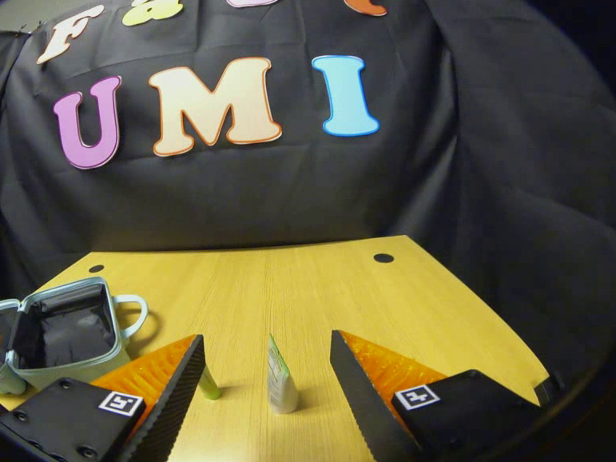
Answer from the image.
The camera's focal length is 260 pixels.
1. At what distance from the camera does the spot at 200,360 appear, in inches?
4.9 inches.
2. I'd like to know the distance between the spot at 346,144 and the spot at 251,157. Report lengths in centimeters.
29.1 centimeters.
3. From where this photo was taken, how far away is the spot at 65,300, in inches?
14.7 inches.
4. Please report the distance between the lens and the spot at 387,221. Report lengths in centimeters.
85.5 centimeters.
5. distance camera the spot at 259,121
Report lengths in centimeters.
67.6 centimeters.
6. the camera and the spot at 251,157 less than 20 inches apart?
No.
